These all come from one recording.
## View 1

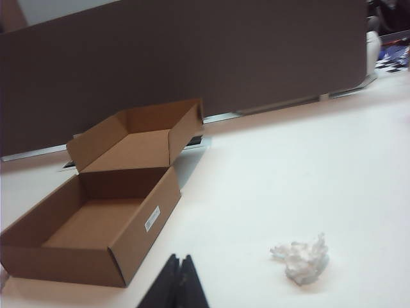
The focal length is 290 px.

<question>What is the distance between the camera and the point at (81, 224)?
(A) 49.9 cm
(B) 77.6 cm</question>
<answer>A</answer>
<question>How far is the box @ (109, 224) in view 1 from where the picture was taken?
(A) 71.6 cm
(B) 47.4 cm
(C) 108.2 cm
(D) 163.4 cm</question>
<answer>B</answer>
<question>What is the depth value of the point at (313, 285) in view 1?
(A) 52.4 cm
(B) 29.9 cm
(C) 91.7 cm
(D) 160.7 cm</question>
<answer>B</answer>
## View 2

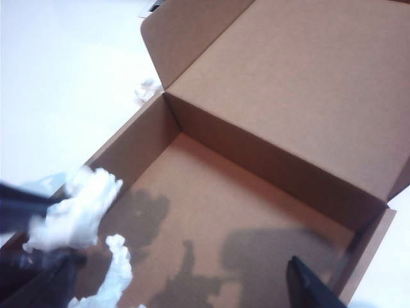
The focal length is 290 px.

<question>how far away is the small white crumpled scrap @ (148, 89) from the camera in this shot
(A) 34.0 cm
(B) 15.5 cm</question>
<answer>A</answer>
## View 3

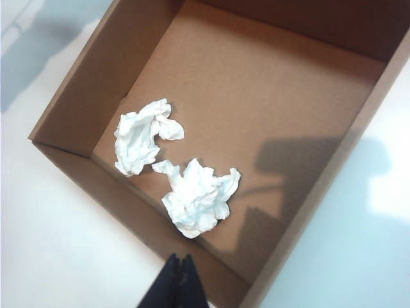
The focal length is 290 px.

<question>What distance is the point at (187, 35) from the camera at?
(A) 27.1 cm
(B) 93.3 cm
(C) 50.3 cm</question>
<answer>A</answer>
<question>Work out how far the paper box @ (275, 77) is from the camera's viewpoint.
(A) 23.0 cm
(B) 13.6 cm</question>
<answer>A</answer>
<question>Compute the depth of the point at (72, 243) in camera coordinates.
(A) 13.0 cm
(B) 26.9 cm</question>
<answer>B</answer>
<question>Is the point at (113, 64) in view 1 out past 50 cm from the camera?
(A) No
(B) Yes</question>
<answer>B</answer>
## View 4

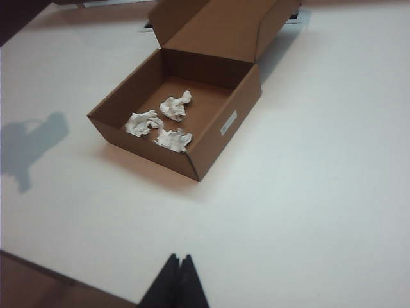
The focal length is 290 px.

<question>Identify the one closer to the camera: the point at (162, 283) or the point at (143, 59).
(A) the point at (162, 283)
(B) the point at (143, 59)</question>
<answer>A</answer>
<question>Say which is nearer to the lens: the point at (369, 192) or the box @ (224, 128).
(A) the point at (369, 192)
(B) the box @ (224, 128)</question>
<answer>A</answer>
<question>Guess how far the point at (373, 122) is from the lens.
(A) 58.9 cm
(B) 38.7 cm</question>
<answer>B</answer>
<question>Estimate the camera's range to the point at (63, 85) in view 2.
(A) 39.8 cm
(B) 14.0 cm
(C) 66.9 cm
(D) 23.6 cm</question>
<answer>A</answer>
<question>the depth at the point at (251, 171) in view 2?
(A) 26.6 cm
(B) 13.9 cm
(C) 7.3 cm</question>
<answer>A</answer>
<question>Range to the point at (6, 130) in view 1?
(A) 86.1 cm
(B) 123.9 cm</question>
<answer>A</answer>
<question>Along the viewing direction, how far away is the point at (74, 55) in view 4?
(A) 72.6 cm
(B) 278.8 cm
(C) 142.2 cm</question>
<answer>A</answer>
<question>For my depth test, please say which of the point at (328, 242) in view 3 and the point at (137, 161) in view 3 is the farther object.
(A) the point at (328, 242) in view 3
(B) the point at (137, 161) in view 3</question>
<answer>B</answer>
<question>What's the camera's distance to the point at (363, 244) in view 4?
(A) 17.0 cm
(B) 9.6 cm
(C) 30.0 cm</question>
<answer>C</answer>
